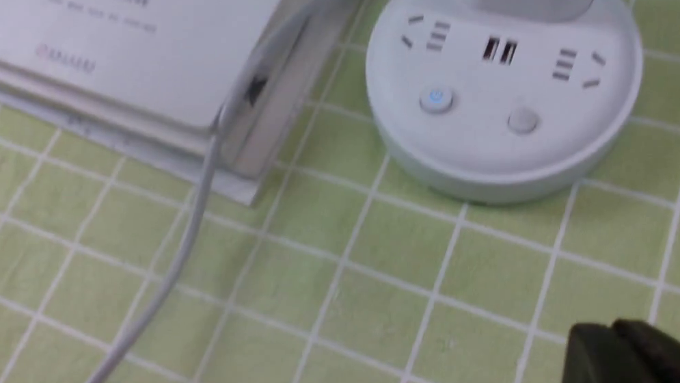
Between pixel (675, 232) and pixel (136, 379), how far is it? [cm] 27.3 centimeters
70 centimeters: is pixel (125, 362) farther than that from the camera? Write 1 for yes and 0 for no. 0
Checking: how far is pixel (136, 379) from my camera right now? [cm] 30.7 centimeters
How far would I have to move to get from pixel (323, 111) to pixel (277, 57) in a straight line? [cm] 3.8 centimeters
